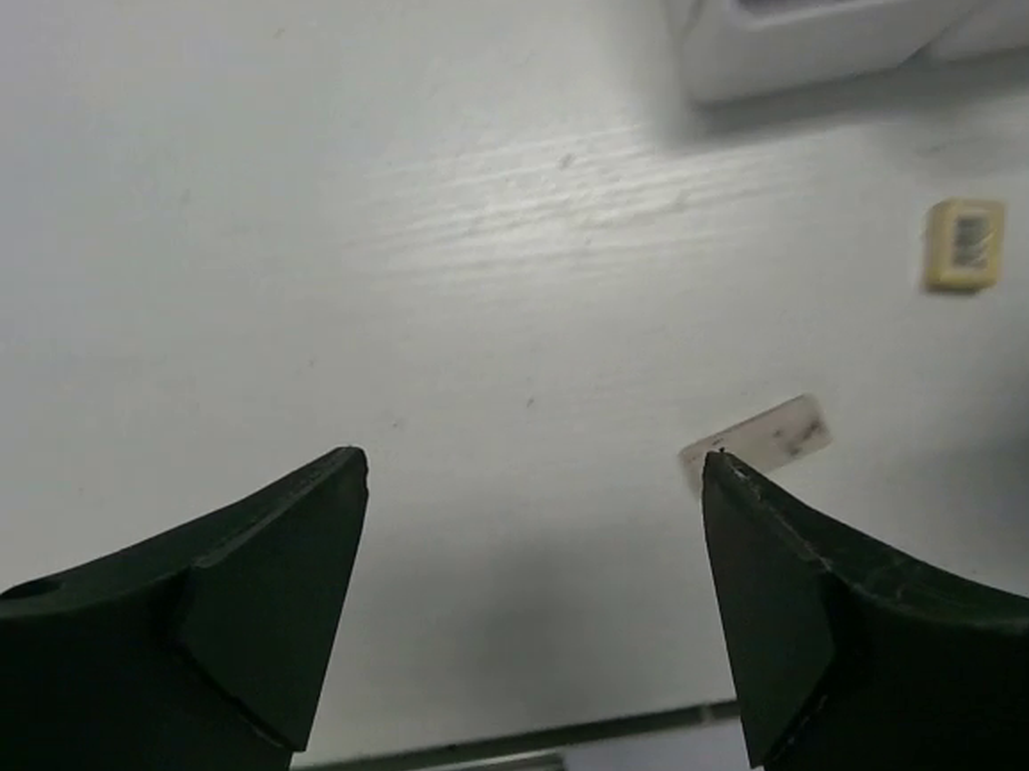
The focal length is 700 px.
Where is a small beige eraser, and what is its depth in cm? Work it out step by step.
Location: (967, 228)
Opposite edges: (963, 289), (967, 200)
Span in the image = √((967 - 963)² + (289 - 200)²) = 89 px
True span ≈ 3.4 cm
Distance = focal length · true span / span in the image = 700 · 3.4 / 89 = 26.7 cm
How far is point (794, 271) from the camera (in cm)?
27.9
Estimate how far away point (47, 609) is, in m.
0.063
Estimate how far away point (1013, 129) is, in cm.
27.7
